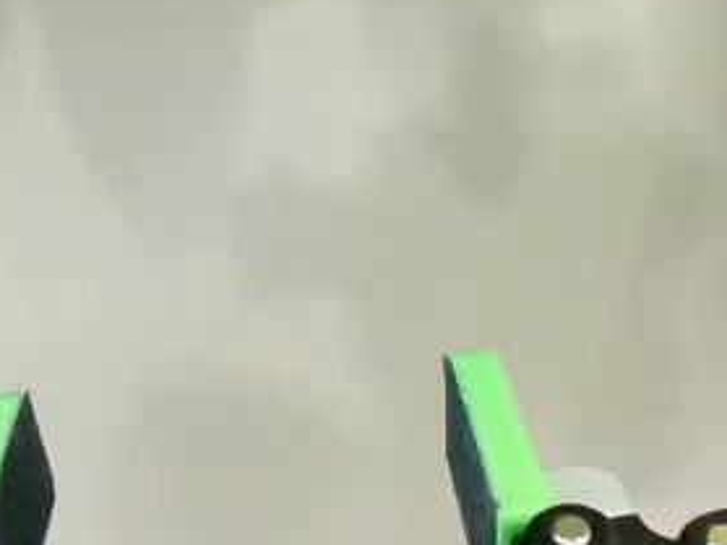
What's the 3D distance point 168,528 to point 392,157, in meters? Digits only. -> 0.20
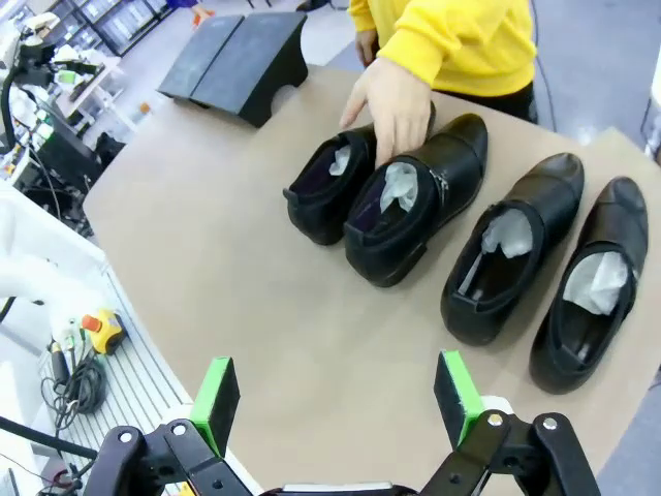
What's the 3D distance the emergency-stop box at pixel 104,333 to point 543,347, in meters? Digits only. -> 0.84
